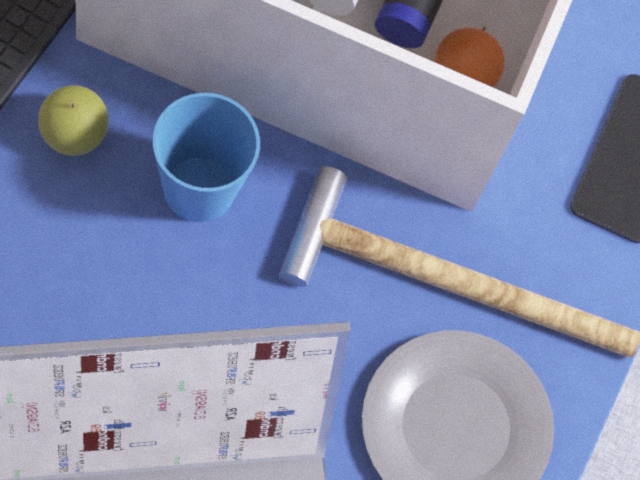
Is the hammer at pixel <434, 271> more distant from the camera than 80 centimetres? -> Yes
I'd like the distance from the camera to the plate at pixel <457, 412>. Measure in centimetres. Round it. Spell it out. -> One hundred sixty-five centimetres
Tell me how far into the scene the point at <227, 437> sits, measured from the camera. Measure in centimetres. Round it. Spell it out. -> One hundred fifty-six centimetres
Quick one: depth of the point at <49, 177>? Measure in centimetres. Round it. Spell it out. -> One hundred sixty-nine centimetres
distance from camera to the point at <98, 14>? Measure in centimetres. Round it. Spell it out. -> One hundred sixty-eight centimetres
How far does the camera sit from the cup at pixel <204, 154>? Measure in centimetres. Round it. Spell it out. -> One hundred seventy centimetres
Between the point at <348, 81> and the cup at pixel <204, 154>, what's the distance? Measure in centimetres. Round it. Spell it out. -> Eighteen centimetres
